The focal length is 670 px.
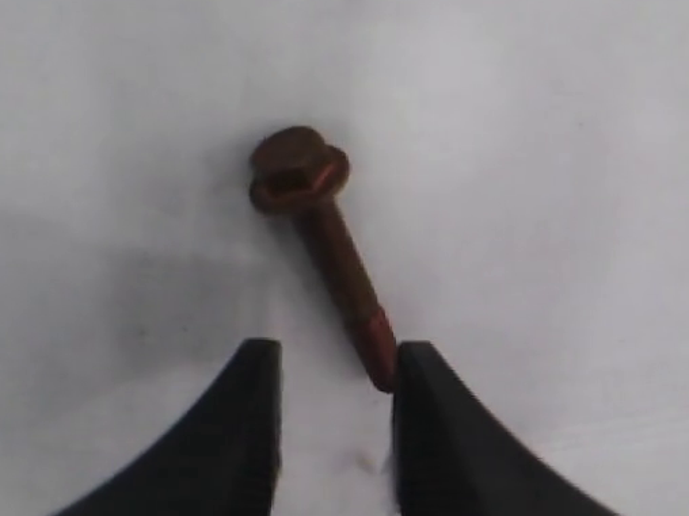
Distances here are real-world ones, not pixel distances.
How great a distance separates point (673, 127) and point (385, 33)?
8.1 cm

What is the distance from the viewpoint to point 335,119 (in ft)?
0.46

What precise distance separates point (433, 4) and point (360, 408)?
0.342 feet

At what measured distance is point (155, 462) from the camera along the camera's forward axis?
78 millimetres

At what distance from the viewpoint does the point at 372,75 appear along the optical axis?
0.14 meters

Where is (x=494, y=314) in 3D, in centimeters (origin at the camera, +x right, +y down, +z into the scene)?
(3.9, 1.5, 17.9)

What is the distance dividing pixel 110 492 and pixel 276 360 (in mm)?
41

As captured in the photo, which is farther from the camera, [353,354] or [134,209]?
[353,354]

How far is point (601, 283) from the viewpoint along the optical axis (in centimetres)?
18.5

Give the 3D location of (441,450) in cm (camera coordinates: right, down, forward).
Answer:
(1.2, 2.4, 8.6)

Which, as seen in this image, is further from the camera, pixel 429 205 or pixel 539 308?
pixel 539 308

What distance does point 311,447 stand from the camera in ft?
0.60

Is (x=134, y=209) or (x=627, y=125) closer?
(x=134, y=209)

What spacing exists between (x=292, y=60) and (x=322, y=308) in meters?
0.06

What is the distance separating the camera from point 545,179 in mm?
162

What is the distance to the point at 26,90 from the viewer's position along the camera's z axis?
0.12 m

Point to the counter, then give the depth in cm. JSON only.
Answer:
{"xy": [575, 77], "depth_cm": 15.0}

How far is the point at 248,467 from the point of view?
8.8 centimetres
